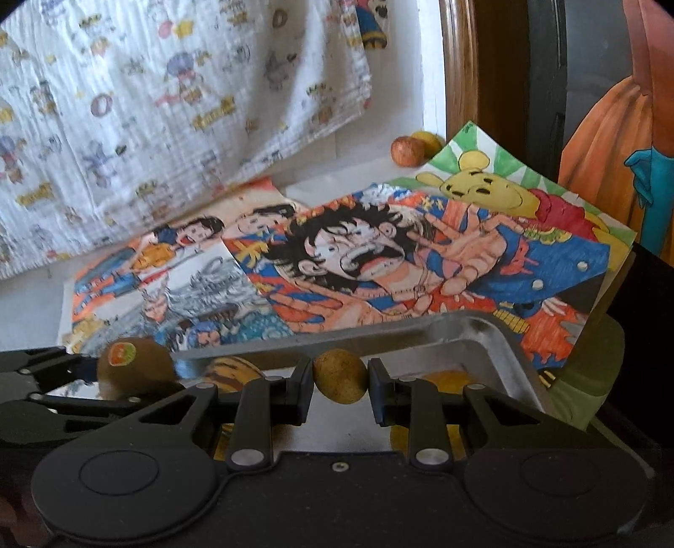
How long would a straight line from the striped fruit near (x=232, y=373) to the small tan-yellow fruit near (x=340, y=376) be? About 0.091 m
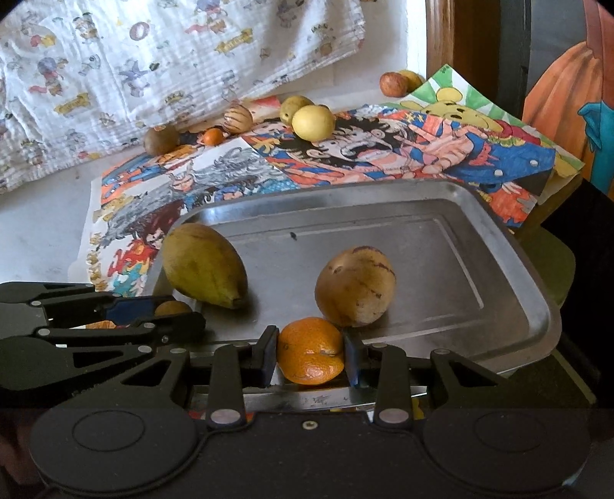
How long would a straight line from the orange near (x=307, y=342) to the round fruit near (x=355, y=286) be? About 0.043 m
